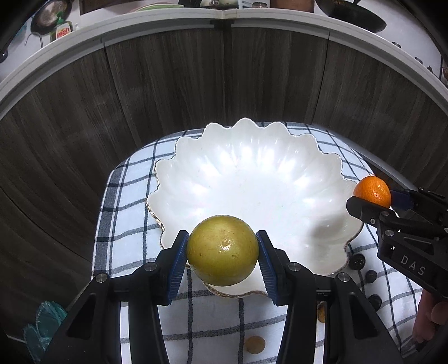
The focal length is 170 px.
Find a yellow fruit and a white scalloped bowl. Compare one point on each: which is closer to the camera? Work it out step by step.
Yellow fruit: at (223, 245), depth: about 8.6 cm
White scalloped bowl: at (268, 177), depth: about 28.4 cm
Compare the depths: 8.6 < 28.4
Closer: yellow fruit
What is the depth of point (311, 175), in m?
0.263
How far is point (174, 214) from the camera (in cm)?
21.1
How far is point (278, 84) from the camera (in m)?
0.487
